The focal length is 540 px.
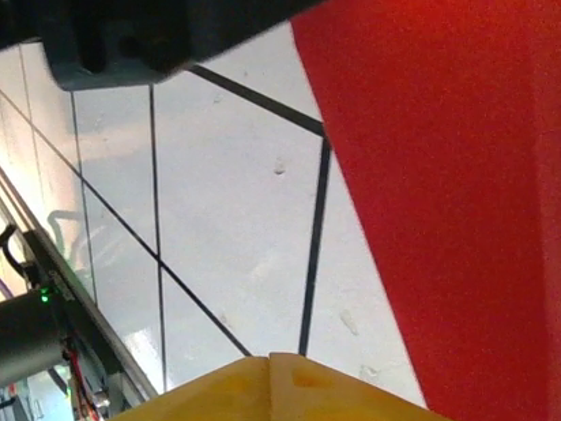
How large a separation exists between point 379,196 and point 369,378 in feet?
0.18

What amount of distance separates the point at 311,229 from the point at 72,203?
0.798ft

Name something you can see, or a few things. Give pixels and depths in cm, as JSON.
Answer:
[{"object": "red paper", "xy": [500, 195], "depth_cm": 10.3}]

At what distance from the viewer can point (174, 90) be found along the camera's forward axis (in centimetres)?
19.4

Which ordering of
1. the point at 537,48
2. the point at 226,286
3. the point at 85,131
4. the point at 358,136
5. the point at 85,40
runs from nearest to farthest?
the point at 85,40 → the point at 537,48 → the point at 358,136 → the point at 226,286 → the point at 85,131

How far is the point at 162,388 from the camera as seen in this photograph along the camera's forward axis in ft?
0.98

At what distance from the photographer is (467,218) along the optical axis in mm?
110

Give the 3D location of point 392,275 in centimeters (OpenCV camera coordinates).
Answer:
(2.7, 1.6, 13.2)

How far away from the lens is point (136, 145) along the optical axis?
0.24 metres

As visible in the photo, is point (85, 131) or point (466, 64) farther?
point (85, 131)

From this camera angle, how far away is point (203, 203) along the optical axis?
0.656 ft

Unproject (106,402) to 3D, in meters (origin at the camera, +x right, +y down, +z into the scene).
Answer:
(-0.121, 0.133, 0.373)

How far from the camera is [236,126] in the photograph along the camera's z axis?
169 millimetres

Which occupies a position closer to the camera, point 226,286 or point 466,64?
point 466,64

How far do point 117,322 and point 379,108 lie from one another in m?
0.27

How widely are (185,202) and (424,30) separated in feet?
0.42

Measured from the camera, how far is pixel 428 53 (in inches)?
4.17

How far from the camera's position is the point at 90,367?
1.270 feet
